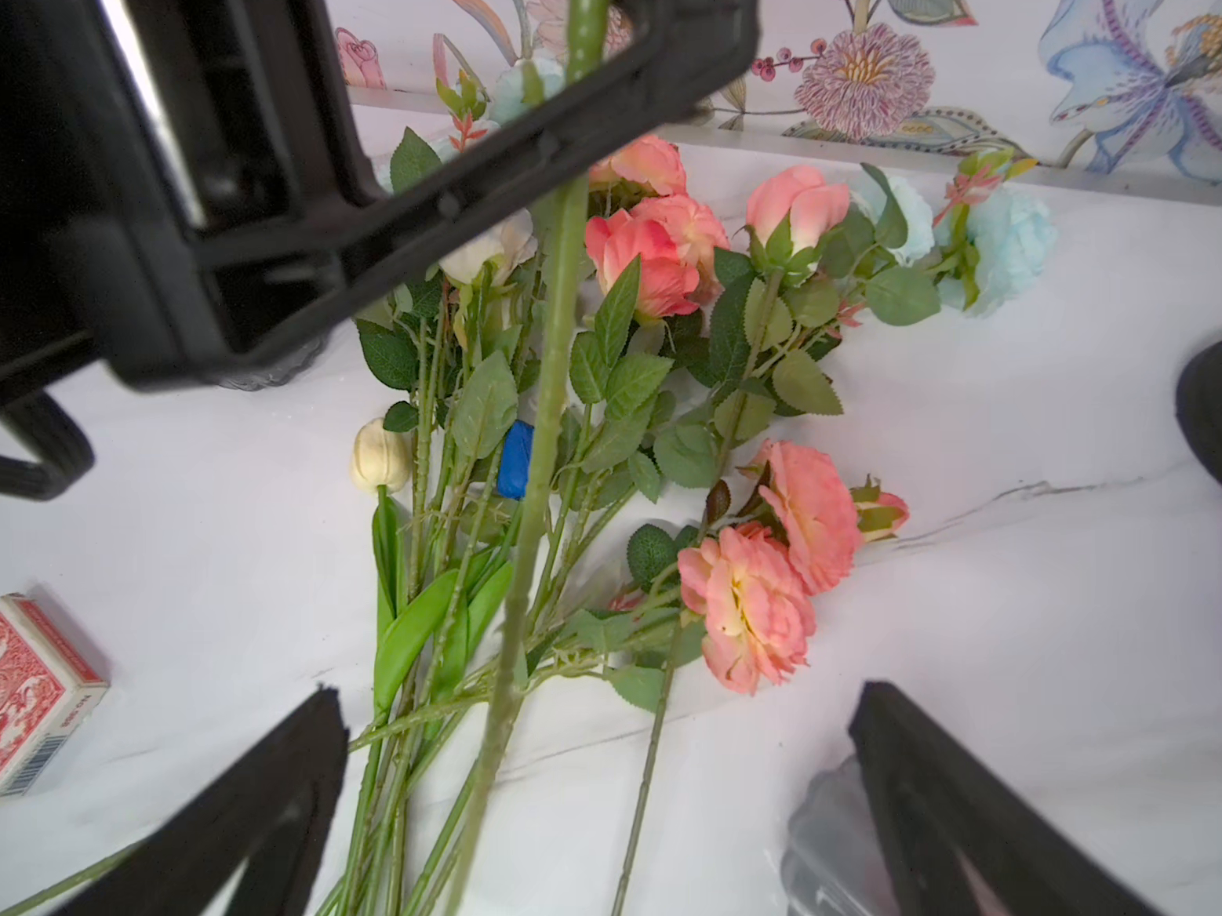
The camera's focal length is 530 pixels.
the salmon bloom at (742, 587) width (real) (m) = 0.05
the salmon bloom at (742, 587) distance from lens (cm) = 24
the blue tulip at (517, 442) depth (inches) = 12
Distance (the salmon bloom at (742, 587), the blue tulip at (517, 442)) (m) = 0.15
